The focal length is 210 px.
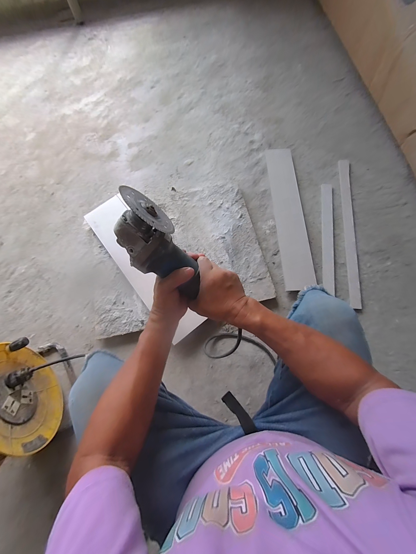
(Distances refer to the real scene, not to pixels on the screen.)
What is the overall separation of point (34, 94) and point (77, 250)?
100.5 cm

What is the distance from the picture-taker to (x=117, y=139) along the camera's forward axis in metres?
1.00

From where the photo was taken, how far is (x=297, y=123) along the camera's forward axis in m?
0.98

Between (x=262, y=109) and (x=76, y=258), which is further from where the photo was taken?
(x=262, y=109)

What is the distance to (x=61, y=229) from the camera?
871 millimetres

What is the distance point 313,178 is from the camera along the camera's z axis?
0.86m

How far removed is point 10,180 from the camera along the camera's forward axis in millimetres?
971

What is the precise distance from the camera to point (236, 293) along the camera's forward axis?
1.244ft

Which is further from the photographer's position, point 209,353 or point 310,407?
point 209,353

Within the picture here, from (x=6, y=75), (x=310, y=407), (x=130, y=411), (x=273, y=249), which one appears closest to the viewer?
(x=130, y=411)

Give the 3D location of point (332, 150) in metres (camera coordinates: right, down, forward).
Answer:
(0.532, -0.540, 0.910)

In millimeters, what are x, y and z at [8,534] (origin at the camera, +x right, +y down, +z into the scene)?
(-556, 719, 592)

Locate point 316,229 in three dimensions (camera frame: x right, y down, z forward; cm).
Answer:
(40.7, -17.7, 79.5)

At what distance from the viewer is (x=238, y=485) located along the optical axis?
265mm

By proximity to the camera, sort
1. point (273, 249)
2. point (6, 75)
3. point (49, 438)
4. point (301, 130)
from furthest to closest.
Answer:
point (6, 75) > point (301, 130) > point (273, 249) > point (49, 438)

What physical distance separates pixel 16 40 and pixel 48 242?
4.776ft

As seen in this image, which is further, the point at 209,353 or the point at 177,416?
the point at 209,353

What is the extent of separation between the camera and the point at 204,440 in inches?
15.01

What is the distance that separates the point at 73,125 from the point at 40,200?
432 millimetres

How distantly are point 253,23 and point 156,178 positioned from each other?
1.24 metres

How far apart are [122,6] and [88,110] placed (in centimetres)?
88.6

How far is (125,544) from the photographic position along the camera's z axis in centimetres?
18.4

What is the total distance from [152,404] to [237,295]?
228mm
